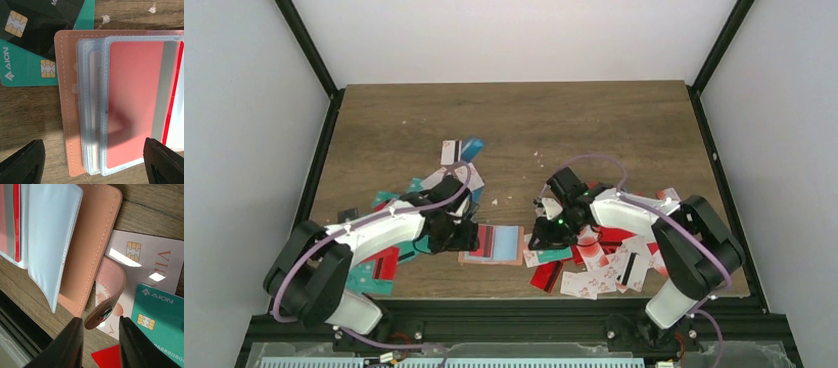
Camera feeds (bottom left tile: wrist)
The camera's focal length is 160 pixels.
Which direction, left or right, aligns the end effector with the white chip card at 149,260? right
How far am I from the pink snap strap at 112,275, measured at the fingertips? Give it in cm. A rough figure will do. approx. 3 centimeters
Please tell me if, in the camera image, the end effector must shift up or down to be aimed at the white chip card at 149,260. up
